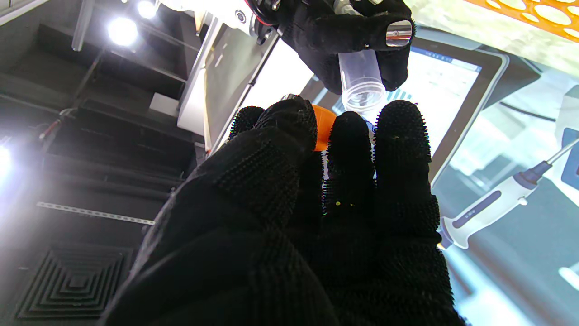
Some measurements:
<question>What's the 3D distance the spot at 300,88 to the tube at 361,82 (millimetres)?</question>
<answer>roughly 1015 mm</answer>
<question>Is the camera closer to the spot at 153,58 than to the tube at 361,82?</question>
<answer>No</answer>
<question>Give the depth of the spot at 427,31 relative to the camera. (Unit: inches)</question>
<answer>Depth: 31.5 in.</answer>
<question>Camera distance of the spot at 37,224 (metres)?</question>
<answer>Its depth is about 2.024 m.</answer>
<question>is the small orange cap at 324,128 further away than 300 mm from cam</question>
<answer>No</answer>
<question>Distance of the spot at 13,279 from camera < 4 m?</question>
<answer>Yes</answer>
